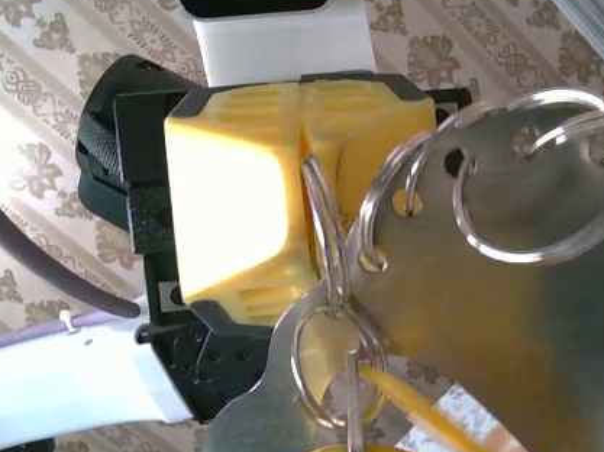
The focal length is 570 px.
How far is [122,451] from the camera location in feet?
2.52

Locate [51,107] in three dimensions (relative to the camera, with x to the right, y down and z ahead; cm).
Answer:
(-29.3, -13.8, 69.9)

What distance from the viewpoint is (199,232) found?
10.1 centimetres

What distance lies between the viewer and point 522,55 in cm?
69.6

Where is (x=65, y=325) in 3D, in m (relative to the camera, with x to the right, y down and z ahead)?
(-0.126, 0.054, 0.312)

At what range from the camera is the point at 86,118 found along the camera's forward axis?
23.3 centimetres

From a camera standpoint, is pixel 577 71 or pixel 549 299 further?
pixel 577 71

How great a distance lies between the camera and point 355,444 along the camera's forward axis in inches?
3.12

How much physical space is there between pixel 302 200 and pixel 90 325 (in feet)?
0.83

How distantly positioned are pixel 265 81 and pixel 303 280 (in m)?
0.09

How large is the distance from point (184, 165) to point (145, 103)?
0.208ft

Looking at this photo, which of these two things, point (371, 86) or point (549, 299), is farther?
point (371, 86)

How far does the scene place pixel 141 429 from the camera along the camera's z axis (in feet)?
2.51

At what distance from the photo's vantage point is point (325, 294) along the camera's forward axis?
85 millimetres

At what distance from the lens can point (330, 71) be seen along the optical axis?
0.526 ft

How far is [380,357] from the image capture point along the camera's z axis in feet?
0.27

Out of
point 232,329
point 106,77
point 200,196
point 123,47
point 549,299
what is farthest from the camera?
point 123,47

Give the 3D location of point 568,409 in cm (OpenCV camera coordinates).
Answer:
(3.8, 2.6, 7.7)

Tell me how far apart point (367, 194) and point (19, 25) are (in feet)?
2.37

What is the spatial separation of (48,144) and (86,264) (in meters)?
0.15

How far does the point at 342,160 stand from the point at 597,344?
4.5 centimetres

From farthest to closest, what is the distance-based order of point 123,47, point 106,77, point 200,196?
point 123,47 → point 106,77 → point 200,196

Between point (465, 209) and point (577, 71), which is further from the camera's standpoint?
point (577, 71)
